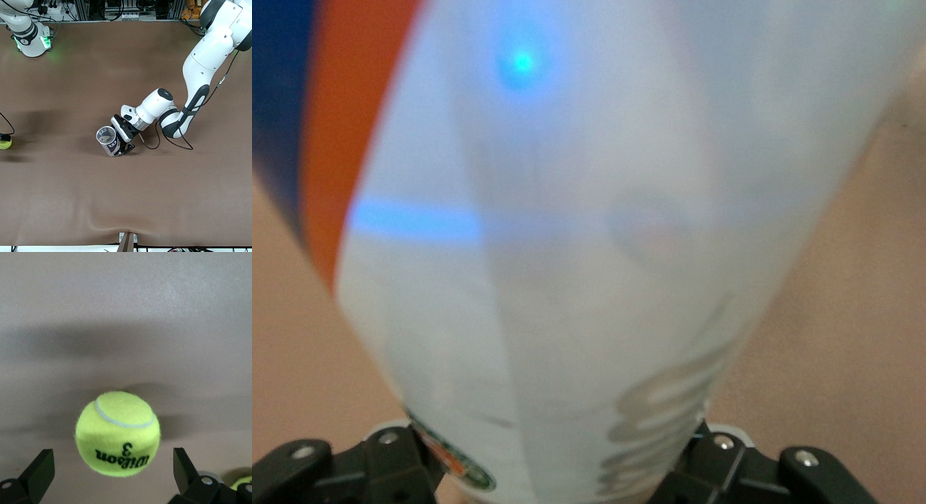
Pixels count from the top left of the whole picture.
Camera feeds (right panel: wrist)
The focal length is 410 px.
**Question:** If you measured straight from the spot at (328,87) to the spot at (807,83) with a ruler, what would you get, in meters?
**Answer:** 0.194m

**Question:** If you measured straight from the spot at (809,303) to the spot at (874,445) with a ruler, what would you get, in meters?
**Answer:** 0.079m

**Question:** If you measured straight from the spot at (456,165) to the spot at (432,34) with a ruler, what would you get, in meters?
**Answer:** 0.094m

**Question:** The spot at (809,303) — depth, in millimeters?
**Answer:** 239mm

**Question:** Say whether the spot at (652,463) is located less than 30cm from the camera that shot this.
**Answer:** yes

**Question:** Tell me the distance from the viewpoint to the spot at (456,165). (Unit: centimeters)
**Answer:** 17.2cm

